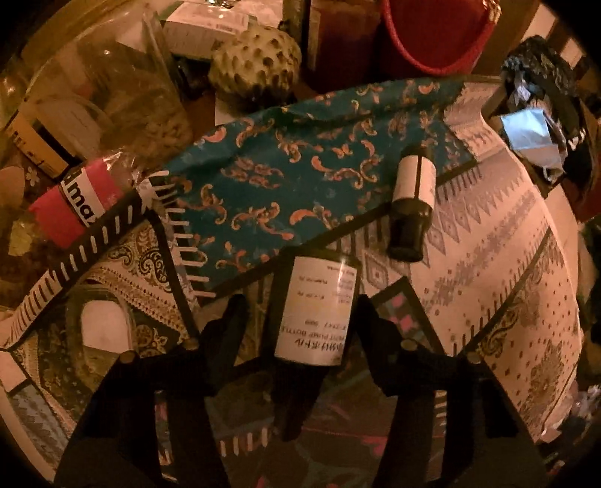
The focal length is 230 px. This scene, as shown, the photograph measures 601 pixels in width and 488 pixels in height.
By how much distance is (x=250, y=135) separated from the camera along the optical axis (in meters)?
0.131

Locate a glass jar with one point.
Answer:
(113, 98)

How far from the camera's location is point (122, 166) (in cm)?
9.5

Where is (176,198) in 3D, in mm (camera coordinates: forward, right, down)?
(130, -79, -28)

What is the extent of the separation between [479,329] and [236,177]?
7.66 inches

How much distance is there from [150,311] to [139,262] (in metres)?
0.032

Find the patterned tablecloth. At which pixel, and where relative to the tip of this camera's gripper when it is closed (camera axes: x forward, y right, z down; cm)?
(488, 263), offset (-0.1, 14.1, -1.9)

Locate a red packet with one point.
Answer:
[75,203]

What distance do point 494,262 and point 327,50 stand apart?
0.211 meters

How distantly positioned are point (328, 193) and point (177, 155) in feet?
0.309

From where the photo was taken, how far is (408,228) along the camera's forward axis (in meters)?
0.121

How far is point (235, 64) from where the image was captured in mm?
117

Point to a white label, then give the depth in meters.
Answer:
(314, 312), 0.084 meters

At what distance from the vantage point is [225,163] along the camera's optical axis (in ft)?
0.434

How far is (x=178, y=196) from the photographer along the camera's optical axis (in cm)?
12.9

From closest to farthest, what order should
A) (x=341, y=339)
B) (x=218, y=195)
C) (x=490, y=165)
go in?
1. (x=341, y=339)
2. (x=218, y=195)
3. (x=490, y=165)

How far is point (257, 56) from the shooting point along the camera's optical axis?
11.5cm

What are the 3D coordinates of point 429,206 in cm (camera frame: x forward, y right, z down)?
(11.8, 7.5, -2.1)

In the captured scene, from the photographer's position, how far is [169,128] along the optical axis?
0.132m

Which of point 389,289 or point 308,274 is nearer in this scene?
point 308,274

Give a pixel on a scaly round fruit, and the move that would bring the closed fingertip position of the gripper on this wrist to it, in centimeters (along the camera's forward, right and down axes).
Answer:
[255, 68], offset (-1.2, -2.9, -15.0)

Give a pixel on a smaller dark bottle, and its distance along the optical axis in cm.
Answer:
[411, 201], 12.1 cm

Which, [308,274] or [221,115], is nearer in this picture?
[308,274]
